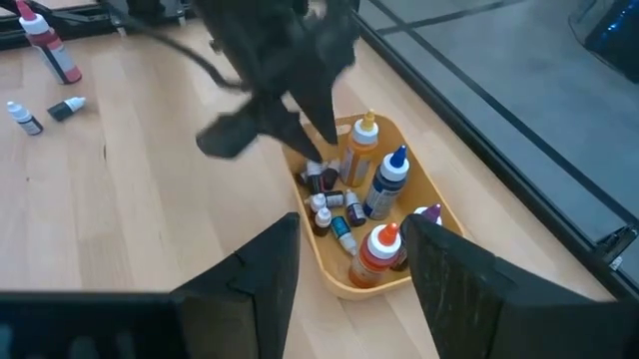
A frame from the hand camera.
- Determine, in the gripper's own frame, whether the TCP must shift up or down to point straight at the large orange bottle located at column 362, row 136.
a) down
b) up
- a)
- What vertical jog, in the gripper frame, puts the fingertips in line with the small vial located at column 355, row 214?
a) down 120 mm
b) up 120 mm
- a)
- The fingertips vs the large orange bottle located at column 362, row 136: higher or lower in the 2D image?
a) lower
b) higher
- a)
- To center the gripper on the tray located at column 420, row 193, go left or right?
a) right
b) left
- a)
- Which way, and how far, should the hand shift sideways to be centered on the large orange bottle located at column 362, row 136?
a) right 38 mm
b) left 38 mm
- a)
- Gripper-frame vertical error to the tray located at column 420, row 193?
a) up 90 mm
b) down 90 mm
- b)
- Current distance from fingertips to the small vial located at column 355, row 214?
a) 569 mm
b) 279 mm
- b)
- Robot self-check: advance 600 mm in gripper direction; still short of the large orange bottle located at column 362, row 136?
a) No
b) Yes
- a)
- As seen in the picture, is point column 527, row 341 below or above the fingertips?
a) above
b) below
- b)
